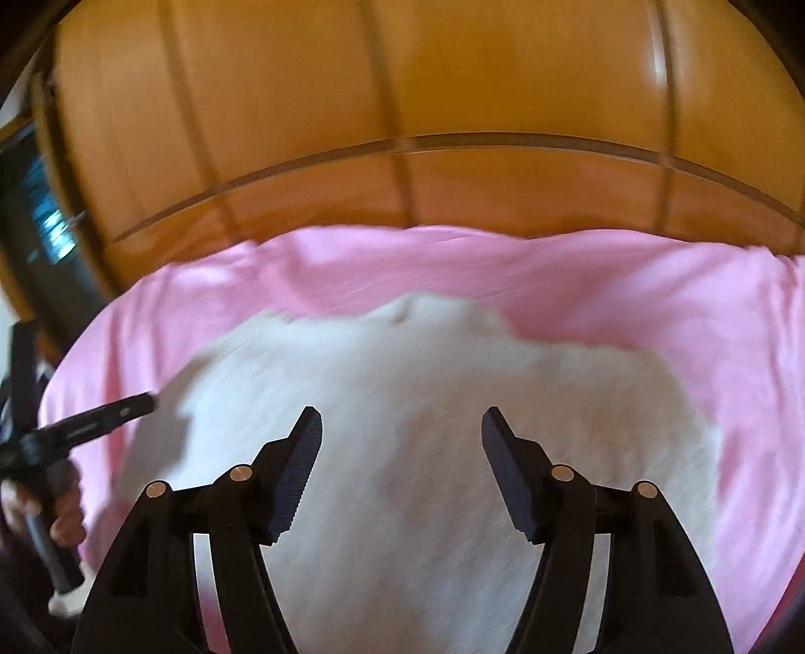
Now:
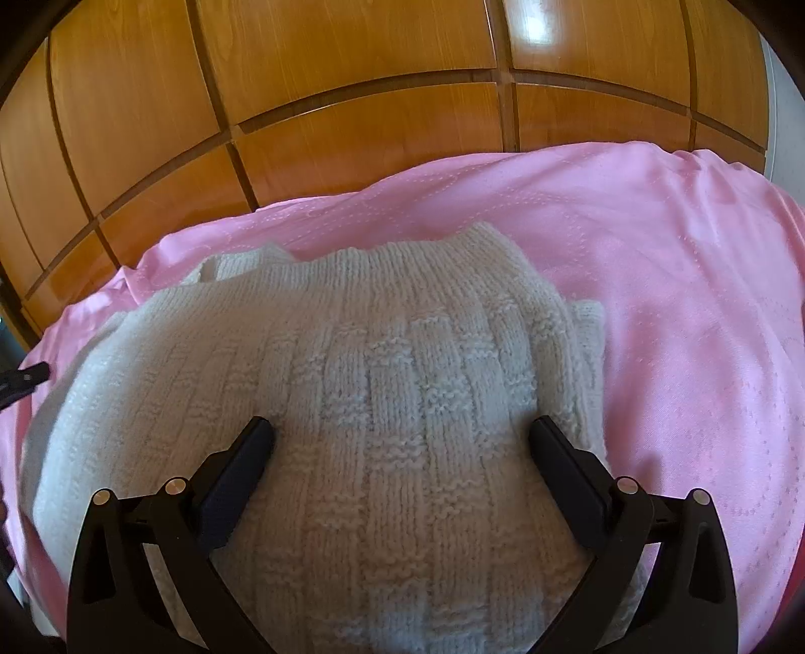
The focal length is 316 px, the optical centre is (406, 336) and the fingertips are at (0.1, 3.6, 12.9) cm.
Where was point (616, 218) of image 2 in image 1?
[730, 336]
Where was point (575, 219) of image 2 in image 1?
[702, 331]
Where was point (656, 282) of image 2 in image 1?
[747, 408]
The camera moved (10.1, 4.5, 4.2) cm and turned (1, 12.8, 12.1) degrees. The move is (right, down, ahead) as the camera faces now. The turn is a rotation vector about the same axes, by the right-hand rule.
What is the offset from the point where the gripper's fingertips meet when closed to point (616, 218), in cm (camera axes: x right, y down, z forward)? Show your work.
In image 1: (730, 336)
Lens distortion: significant, but it mostly cancels in the depth
With the camera's turn undone = (730, 336) rotated by (-1, -12.8, -12.1) degrees = (606, 291)
Parallax in y = 291 - 218 = 73 px
Pixels from centre = 291 - 336 = -45 px
Depth = (focal length × move down - pixels from centre × move ahead) / parallax = (316 × 4.5 - (-45) × 4.2) / 73 = (1422 - (-189)) / 73 = 1611 / 73 = 22.1 cm
Right of the camera ≈ 18.9 cm
Down from the camera ≈ -10.6 cm
Offset = (right, down, depth) - fingertips = (18.9, -10.6, 22.1) - (0.1, 3.6, 12.9) = (18.8, -14.2, 9.2) cm
Would the fingertips close on that exact spot? no
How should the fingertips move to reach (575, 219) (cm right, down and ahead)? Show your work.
In image 1: (702, 331)
Lens distortion: significant, but it mostly cancels in the depth
With the camera's turn undone = (702, 331) rotated by (-1, -12.8, -12.1) degrees = (585, 291)
Parallax in y = 291 - 219 = 72 px
Pixels from centre = 291 - 336 = -45 px
Depth = (focal length × move down - pixels from centre × move ahead) / parallax = (316 × 4.5 - (-45) × 4.2) / 72 = (1422 - (-189)) / 72 = 1611 / 72 = 22.4 cm
Right of the camera ≈ 14.2 cm
Down from the camera ≈ -9.9 cm
Offset = (right, down, depth) - fingertips = (14.2, -9.9, 22.4) - (0.1, 3.6, 12.9) = (14.1, -13.5, 9.5) cm
Would the fingertips close on that exact spot? no
